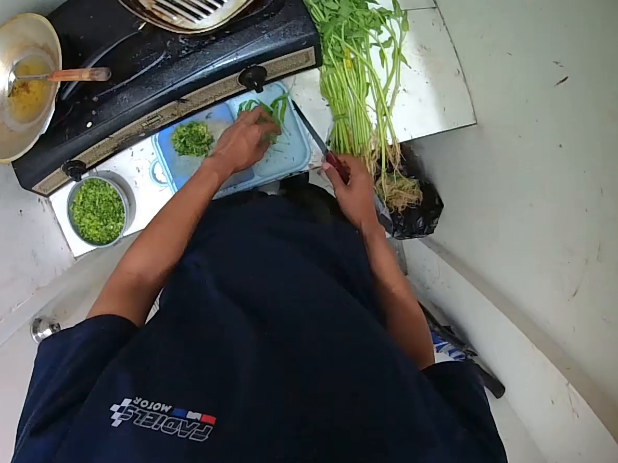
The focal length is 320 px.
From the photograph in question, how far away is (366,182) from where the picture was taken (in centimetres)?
56.6

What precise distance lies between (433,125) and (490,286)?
471mm

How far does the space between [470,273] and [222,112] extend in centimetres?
85.3

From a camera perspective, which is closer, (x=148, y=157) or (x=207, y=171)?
(x=207, y=171)

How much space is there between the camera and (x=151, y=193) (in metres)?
0.658

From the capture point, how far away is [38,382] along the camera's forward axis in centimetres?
19.4

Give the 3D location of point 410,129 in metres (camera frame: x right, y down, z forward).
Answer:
(0.238, -0.233, 0.685)

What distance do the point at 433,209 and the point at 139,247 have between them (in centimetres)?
99.9

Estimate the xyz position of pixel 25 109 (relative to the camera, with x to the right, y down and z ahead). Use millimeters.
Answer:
(-572, -272, 433)

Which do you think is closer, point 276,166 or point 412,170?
point 276,166

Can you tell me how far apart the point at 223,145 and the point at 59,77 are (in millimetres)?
313

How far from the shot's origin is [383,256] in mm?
519

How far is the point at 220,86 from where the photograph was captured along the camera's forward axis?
547mm

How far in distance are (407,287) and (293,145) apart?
0.369 metres

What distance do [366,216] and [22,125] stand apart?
713 millimetres

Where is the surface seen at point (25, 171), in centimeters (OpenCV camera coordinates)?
(-61.8, -14.7, 49.6)

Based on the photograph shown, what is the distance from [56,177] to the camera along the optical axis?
1.765 feet

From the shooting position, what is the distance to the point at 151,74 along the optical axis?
0.480m

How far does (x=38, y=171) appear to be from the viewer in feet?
1.660

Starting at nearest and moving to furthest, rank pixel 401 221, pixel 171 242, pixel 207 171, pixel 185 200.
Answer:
1. pixel 171 242
2. pixel 185 200
3. pixel 207 171
4. pixel 401 221

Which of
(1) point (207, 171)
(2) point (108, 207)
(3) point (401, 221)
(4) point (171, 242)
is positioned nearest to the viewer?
(4) point (171, 242)

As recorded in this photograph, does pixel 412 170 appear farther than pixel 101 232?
Yes

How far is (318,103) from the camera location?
650mm
